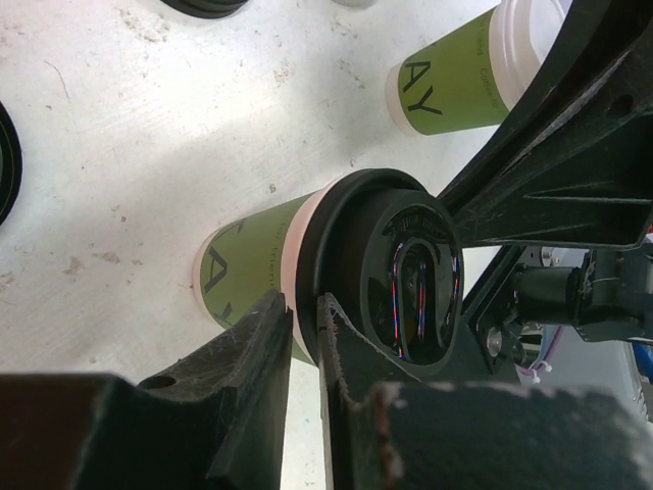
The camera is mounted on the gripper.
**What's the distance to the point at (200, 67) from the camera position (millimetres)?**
250mm

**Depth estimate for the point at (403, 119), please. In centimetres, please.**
36.0cm

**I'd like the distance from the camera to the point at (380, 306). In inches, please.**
6.1in

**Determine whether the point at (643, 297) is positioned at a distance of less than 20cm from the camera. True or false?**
false

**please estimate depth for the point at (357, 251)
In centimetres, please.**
15.0cm

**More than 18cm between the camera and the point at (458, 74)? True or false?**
true

